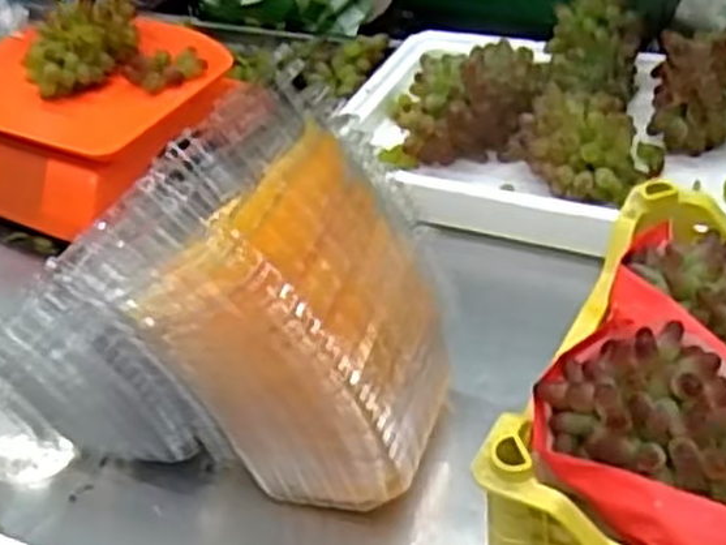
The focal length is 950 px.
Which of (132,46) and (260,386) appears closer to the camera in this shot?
(260,386)

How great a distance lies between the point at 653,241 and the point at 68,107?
0.575m

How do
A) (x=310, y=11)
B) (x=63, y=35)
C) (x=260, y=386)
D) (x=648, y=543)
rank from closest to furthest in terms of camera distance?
(x=648, y=543) → (x=260, y=386) → (x=63, y=35) → (x=310, y=11)

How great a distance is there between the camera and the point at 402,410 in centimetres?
62.5

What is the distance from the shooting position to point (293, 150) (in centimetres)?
58.5

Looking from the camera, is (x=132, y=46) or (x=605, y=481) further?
(x=132, y=46)

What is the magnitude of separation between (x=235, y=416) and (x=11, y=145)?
0.483 metres

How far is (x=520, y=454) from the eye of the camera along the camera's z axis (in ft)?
1.683

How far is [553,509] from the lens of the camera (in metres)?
0.502

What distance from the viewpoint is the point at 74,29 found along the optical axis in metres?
0.919

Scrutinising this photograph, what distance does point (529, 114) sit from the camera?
3.046ft

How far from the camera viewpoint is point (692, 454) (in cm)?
50.9

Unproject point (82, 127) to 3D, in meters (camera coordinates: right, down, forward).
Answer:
(-0.270, -0.140, 0.914)

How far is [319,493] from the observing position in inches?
25.26

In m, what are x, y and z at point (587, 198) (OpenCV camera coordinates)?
(0.204, -0.067, 0.857)

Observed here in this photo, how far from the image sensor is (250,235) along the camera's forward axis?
53.0cm

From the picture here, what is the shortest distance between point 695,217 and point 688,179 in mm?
238

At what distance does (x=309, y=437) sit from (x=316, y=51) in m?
0.631

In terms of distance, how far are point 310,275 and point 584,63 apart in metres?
0.499

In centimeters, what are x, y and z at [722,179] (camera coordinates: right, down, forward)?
(33.8, -8.8, 88.6)

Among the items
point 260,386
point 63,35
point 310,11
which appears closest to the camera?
point 260,386

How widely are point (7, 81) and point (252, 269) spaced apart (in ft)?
1.784
